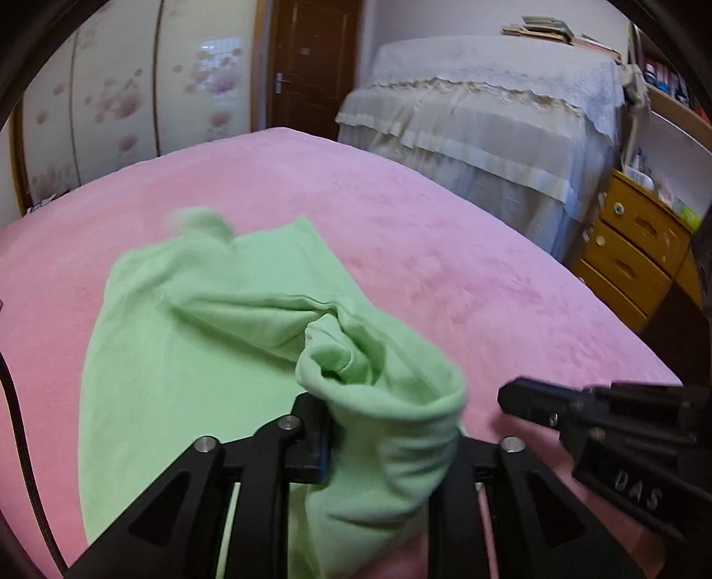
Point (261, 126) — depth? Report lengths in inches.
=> 69.0 in
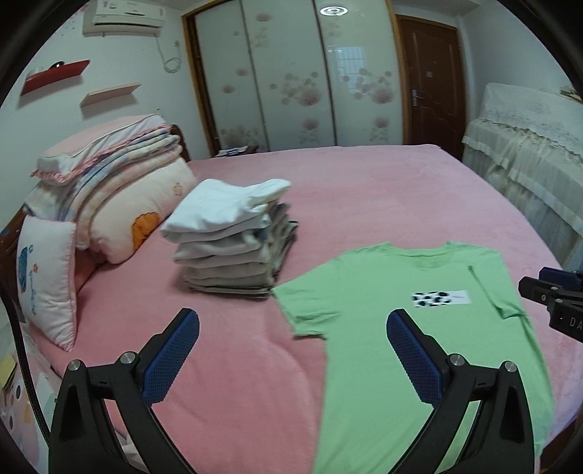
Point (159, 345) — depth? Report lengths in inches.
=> 2.7 in
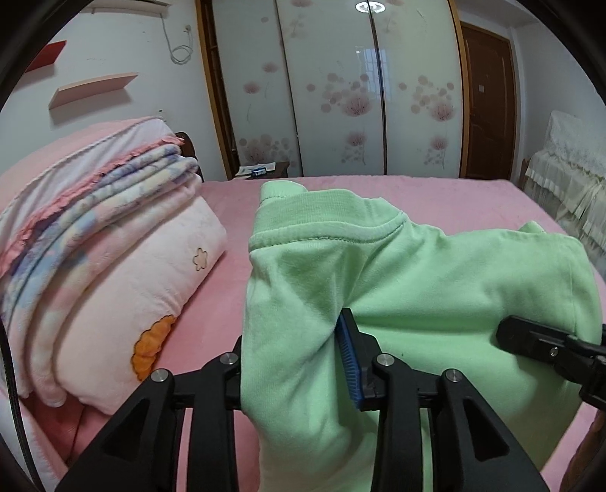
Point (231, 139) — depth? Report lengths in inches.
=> 72.1 in
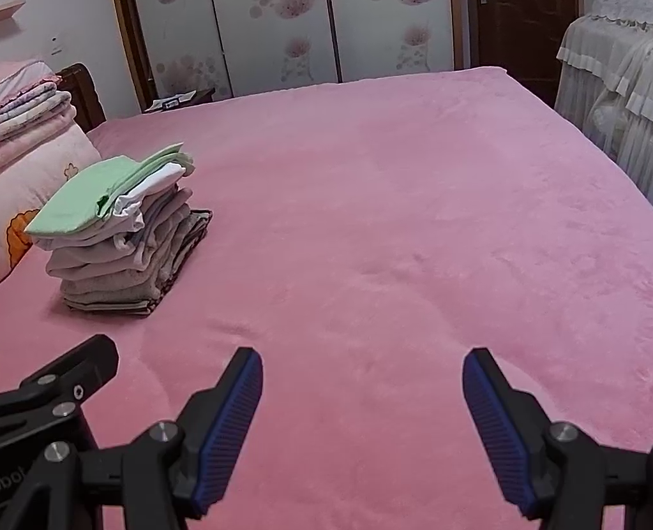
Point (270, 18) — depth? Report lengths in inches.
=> 75.6 in
